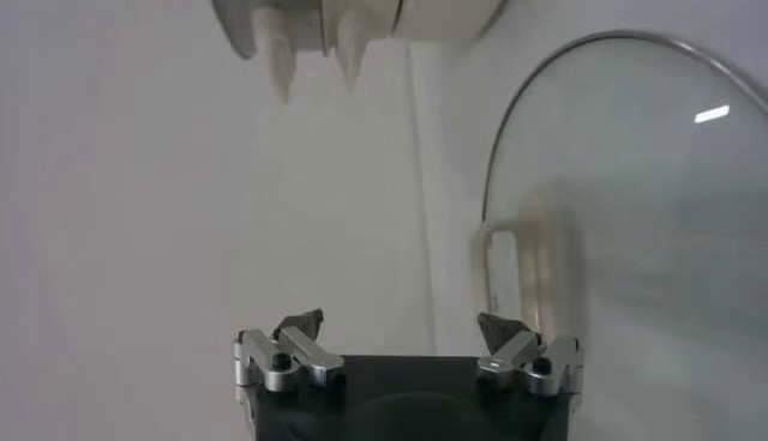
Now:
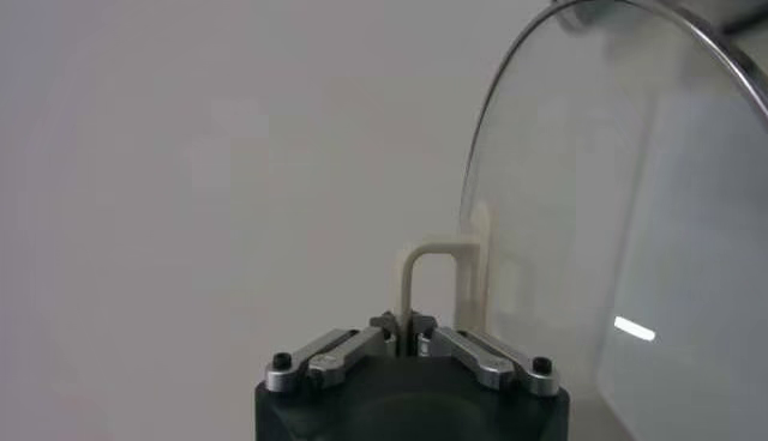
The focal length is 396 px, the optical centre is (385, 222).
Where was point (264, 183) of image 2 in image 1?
[81, 253]
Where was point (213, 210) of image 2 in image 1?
[27, 292]
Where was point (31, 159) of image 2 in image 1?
out of view
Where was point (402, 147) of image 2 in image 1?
[212, 193]
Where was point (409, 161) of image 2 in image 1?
[221, 203]
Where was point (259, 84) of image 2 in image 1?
[61, 160]
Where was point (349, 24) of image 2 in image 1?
[141, 94]
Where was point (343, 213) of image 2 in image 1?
[168, 265]
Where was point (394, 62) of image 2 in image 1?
[188, 121]
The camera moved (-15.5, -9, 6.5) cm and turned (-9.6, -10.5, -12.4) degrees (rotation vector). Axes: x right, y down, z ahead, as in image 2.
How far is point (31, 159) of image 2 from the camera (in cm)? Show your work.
In image 1: out of view, so can't triangulate
Depth ≈ 63.5 cm
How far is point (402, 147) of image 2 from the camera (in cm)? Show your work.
In image 1: (212, 193)
Lens distortion: small
Corrected for the turn = (212, 193) rotated by (9.6, 10.5, 12.4) degrees = (305, 101)
Parallax in x = 305 - 402 = -97 px
Pixels from centre = 305 - 385 = -80 px
Depth = (focal length · move right - pixels from centre · move ahead) / parallax = (396 · (-15.5) - (-80) · 6.5) / (-97) = (-6138 - (-520)) / (-97) = -5618 / (-97) = 57.9 cm
